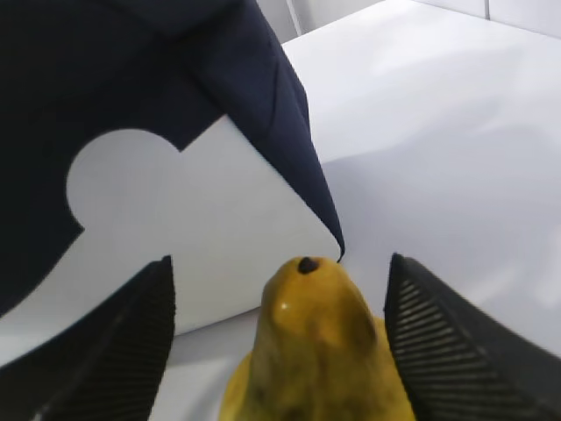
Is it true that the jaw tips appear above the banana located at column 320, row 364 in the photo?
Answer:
Yes.
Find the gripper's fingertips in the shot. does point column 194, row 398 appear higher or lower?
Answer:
Lower.
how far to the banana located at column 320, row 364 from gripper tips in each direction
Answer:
Right 10 millimetres; down 9 millimetres; back 20 millimetres.
